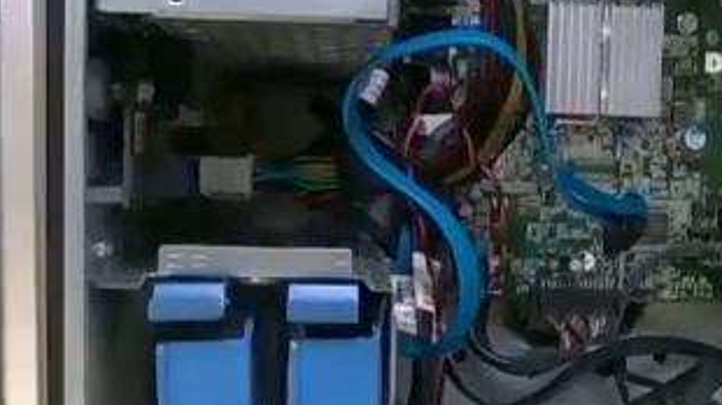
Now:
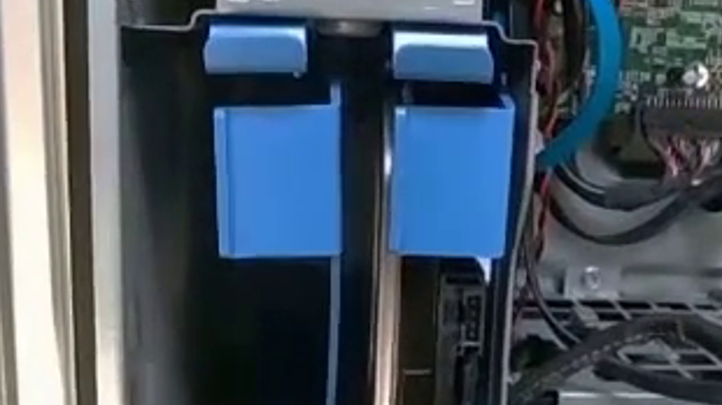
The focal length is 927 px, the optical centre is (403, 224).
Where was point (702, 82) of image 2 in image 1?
[589, 266]
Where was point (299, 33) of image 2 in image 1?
[219, 289]
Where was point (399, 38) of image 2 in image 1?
[293, 290]
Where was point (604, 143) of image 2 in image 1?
[514, 316]
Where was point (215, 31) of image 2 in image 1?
[158, 289]
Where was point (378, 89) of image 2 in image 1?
[282, 321]
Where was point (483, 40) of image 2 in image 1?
[354, 290]
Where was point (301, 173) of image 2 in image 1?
[222, 389]
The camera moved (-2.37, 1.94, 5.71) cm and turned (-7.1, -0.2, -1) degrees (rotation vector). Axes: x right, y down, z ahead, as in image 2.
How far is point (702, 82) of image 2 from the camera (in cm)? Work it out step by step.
In image 1: (589, 266)
Lens distortion: small
Without the rotation = (589, 266) rotated by (7.1, 0.2, 1) degrees = (593, 154)
Shift in x = 593 - 702 = -109 px
Pixels from centre = 593 - 403 = 190 px
Depth = (focal length × move right - pixels from centre × move ahead) / shift = (927 × (-2.37) - 190 × 5.71) / (-109) = (-2196.99 - 1084.9) / (-109) = -3281.89 / (-109) = 30.1 cm
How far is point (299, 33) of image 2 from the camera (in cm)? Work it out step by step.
In image 1: (219, 289)
Lens distortion: small
Without the rotation = (219, 289) rotated by (7.1, 0.2, 1) degrees = (222, 171)
Shift in y = 171 - 33 = 138 px
Pixels from centre = 171 - 224 = -53 px
Depth = (focal length × move down - pixels from centre × move ahead) / shift = (927 × 1.94 - (-53) × 5.71) / 138 = (1798.38 - (-302.63)) / 138 = 2101.01 / 138 = 15.2 cm
